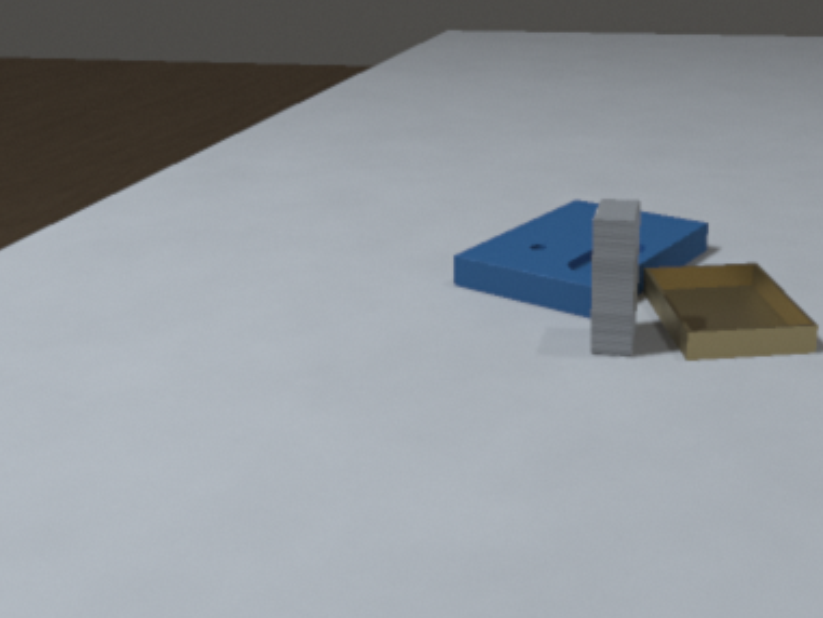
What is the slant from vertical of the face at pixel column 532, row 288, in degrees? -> 0°.
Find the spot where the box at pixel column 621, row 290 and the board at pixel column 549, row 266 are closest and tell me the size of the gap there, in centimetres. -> 0.9 cm.
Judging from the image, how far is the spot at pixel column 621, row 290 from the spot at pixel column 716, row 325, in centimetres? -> 6.1 cm.
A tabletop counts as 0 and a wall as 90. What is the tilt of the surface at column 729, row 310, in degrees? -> 0°.
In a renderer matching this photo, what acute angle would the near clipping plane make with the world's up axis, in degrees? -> 22°.
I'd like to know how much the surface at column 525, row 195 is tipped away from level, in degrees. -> 0°.
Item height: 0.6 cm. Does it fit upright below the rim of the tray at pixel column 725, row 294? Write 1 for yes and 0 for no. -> 1
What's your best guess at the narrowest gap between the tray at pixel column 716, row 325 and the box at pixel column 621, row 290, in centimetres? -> 1.4 cm.
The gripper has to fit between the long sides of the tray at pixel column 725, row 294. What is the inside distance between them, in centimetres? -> 5.2 cm.
